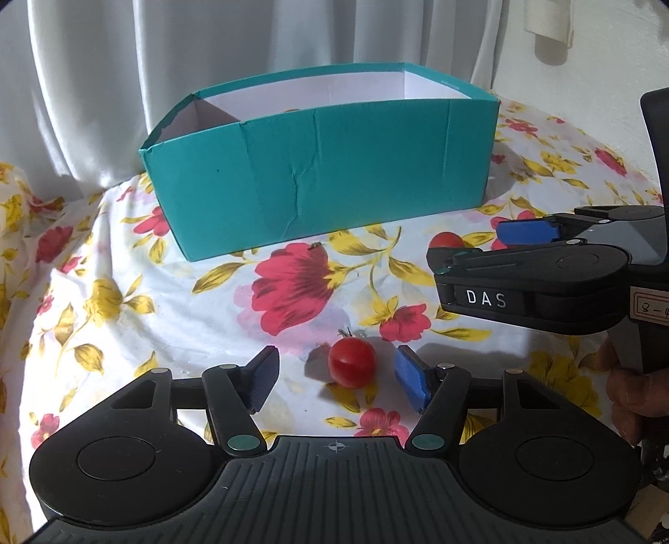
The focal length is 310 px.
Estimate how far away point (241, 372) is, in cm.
10.3
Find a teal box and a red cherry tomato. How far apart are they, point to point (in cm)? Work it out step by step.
Teal box: at (326, 176), depth ≈ 22.1 cm
Red cherry tomato: at (352, 368), depth ≈ 15.8 cm
Gap across the image ≈ 12.2 cm
Depth gap = 22.1 - 15.8 = 6.3 cm
Distance = √(gap across the image² + depth gap²) = √(12.2² + 6.3²) = 13.7 cm
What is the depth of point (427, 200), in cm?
25.9
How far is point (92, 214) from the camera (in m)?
0.345
